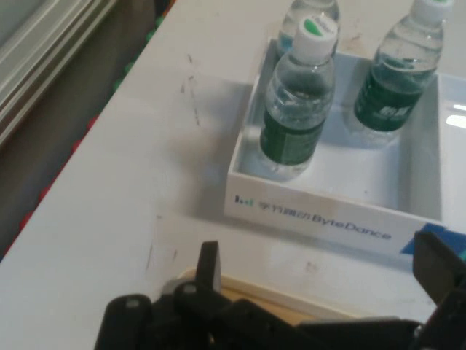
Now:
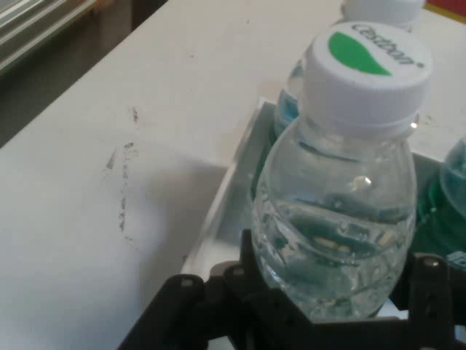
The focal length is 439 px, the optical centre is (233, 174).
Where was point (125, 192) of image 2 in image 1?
[195, 105]
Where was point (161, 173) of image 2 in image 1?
[213, 92]
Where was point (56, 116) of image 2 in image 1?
[143, 65]
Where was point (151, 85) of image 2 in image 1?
[196, 37]
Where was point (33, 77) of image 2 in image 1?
[96, 43]
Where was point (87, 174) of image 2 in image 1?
[171, 97]
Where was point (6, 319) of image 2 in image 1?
[151, 172]
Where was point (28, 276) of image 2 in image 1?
[155, 152]
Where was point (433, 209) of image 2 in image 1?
[369, 86]
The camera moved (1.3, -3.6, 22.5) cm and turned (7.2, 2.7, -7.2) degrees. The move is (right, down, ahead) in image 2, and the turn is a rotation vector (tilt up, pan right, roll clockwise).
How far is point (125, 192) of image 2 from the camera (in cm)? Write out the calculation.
In image 1: (195, 105)
Lens distortion: small
Without the rotation = (195, 105) rotated by (-7.2, -2.7, 7.2) degrees = (180, 155)
Shift in x = 180 - 125 = 55 px
Pixels from centre = 180 - 233 = -53 px
Depth = (focal length · move right - pixels from centre · move ahead) / shift = (439 · 1.3 - (-53) · 22.5) / 55 = (570.7 - (-1192.5)) / 55 = 1763.2 / 55 = 32.1 cm
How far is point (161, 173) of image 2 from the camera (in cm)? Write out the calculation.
In image 1: (213, 92)
Lens distortion: small
Without the rotation = (213, 92) rotated by (-7.2, -2.7, 7.2) degrees = (200, 145)
Shift in x = 200 - 161 = 39 px
Pixels from centre = 200 - 233 = -33 px
Depth = (focal length · move right - pixels from centre · move ahead) / shift = (439 · 1.3 - (-33) · 22.5) / 39 = (570.7 - (-742.5)) / 39 = 1313.2 / 39 = 33.7 cm
